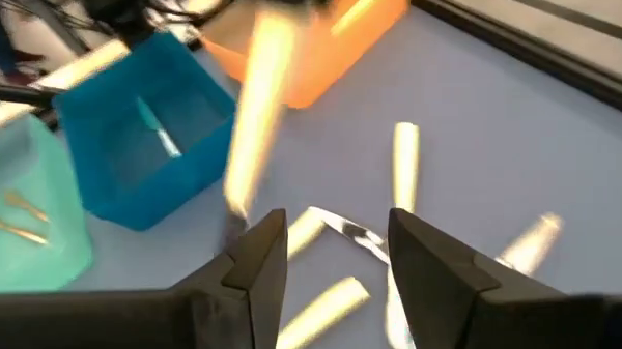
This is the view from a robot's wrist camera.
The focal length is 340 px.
Q: Is pixel (146, 214) at less than 200 mm from the camera? Yes or no?
A: No
Q: I need the depth offset of pixel (486, 56) relative to pixel (392, 196), please. In mm, please. A rough figure will do.
A: 72 mm
Q: Which is nearer to us in this shot, pixel (384, 320) or pixel (399, 261)?
A: Pixel (399, 261)
Q: Could you tell me how far apart pixel (399, 261) and pixel (486, 56) really are, in mm? A rough figure will do.
A: 388 mm
Q: How far away does pixel (524, 210) sit from the point where this was shot, in mm? A rough figure will do.
A: 287 mm
Q: From where this photo was taken, how far away is pixel (611, 149), in mm? A rough figure will do.
A: 299 mm
